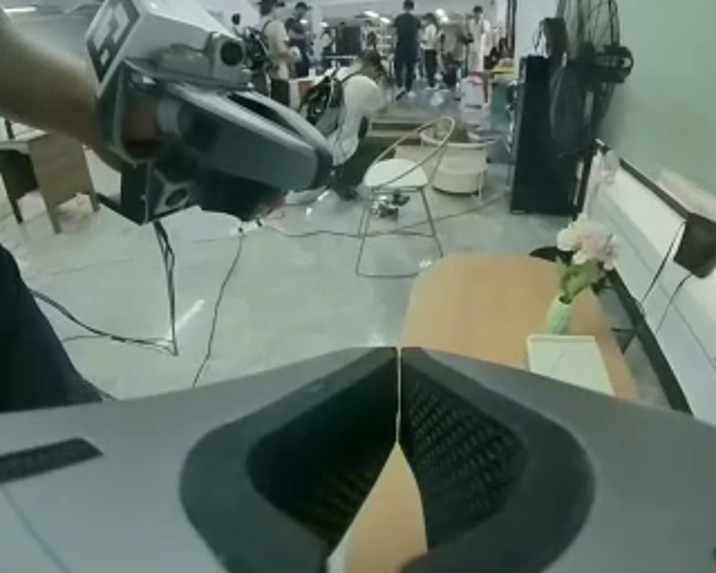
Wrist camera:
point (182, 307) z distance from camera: 169 centimetres.
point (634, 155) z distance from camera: 149 centimetres.
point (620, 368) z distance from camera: 64 centimetres.
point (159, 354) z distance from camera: 145 centimetres.
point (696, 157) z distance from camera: 95 centimetres.
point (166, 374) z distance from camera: 137 centimetres.
